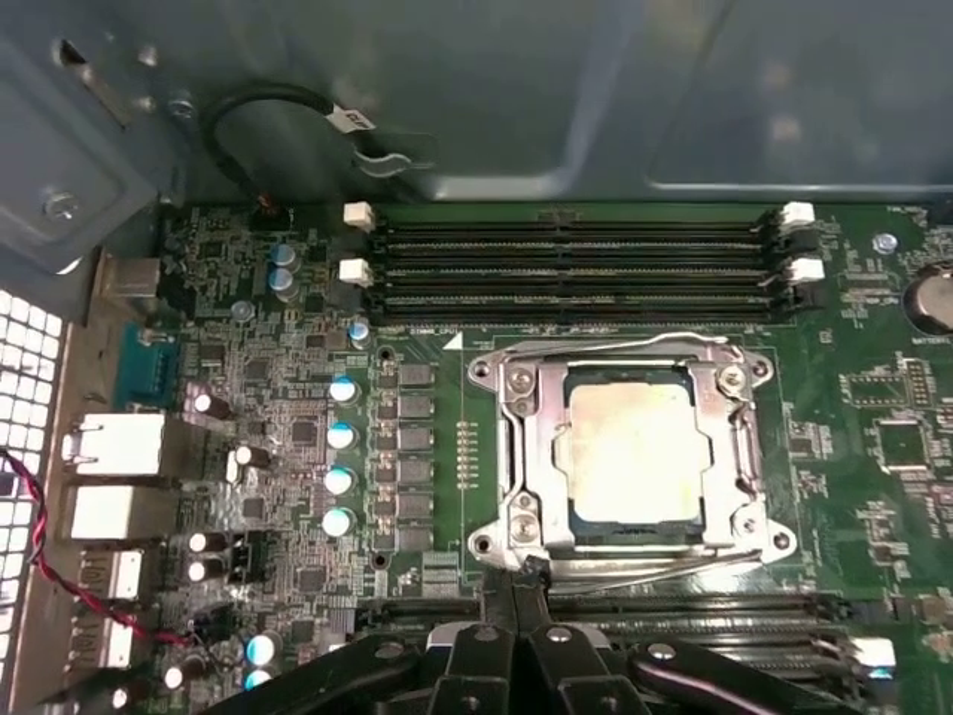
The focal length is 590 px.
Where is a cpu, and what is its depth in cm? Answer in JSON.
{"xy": [629, 452], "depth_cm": 18.5}
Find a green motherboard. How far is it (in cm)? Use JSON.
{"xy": [626, 331], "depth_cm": 20.2}
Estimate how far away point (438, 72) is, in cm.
15.8
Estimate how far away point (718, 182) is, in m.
0.21
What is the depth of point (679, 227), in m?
0.21
